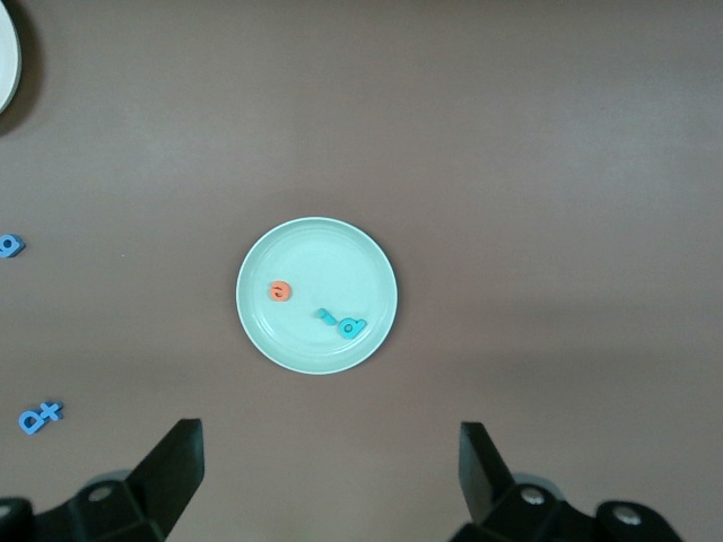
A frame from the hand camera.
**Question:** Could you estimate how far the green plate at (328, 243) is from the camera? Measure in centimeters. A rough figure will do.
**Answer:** 55 centimeters

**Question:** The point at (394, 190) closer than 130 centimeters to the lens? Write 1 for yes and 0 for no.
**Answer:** 1

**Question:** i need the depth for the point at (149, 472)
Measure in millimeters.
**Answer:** 116 millimeters

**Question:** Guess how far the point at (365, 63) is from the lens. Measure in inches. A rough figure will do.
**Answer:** 21 inches

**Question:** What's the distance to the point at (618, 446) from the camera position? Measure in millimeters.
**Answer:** 592 millimeters

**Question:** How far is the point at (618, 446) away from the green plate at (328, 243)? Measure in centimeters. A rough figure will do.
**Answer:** 48 centimeters

